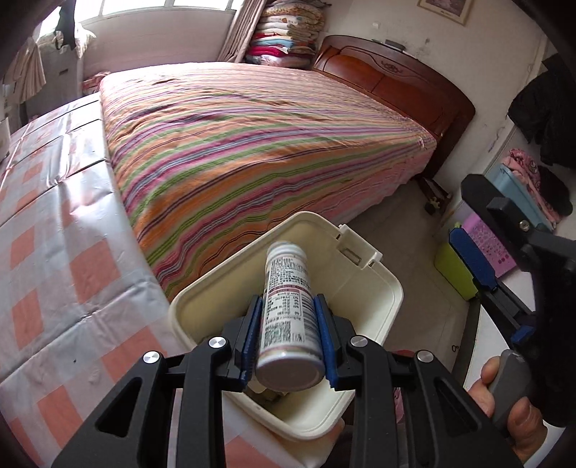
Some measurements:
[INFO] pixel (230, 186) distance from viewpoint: 29cm
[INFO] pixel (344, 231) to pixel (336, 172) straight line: 28cm
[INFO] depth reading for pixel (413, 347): 74cm
